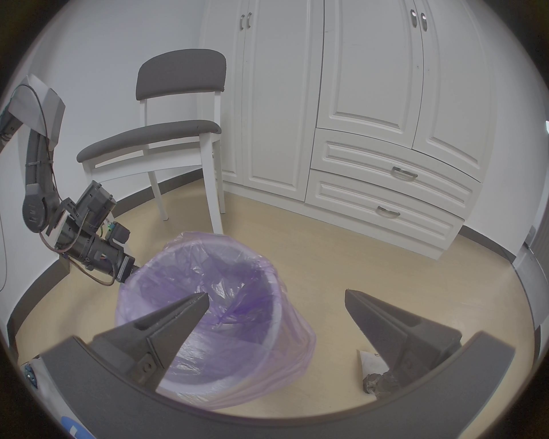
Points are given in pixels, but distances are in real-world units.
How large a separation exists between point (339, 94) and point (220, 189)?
67.9 centimetres

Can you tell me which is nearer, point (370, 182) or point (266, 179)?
point (370, 182)

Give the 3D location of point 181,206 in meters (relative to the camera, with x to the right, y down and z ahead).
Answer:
(-0.577, -0.081, 0.830)

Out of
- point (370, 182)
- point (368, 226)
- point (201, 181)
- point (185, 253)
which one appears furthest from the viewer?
point (201, 181)

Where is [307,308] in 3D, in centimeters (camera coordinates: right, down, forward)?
(9.6, 25.5, 38.3)

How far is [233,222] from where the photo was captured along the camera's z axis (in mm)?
727

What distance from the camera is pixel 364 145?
19.46 inches

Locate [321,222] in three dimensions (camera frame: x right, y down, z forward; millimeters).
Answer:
(252, 12, 772)

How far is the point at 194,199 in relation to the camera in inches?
36.10

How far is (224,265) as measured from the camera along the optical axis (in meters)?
0.248

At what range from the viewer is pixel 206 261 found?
0.249m

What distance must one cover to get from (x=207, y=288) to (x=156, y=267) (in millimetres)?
101

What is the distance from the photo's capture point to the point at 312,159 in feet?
2.069

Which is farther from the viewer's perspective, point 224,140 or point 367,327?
point 224,140

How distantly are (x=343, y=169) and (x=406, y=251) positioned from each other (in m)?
0.526

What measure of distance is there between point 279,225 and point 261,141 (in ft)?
1.445

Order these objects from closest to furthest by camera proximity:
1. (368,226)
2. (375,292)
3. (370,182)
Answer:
(375,292) < (370,182) < (368,226)

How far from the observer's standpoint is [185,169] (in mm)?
1091

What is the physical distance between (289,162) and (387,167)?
1.434 ft

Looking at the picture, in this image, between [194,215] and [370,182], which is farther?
[194,215]

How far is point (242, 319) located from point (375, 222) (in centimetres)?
68.5

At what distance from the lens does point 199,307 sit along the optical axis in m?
0.073

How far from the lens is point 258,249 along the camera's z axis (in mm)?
583
